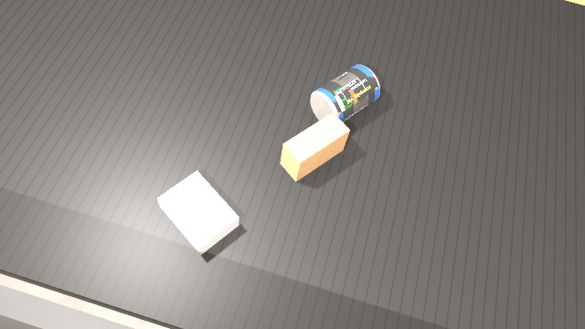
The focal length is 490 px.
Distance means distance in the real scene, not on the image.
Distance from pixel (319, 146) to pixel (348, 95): 12 centimetres
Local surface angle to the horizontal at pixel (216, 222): 0 degrees
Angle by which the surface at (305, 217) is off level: 0 degrees
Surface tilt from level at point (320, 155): 89 degrees
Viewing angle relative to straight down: 29 degrees
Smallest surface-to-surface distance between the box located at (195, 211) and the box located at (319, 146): 12 centimetres
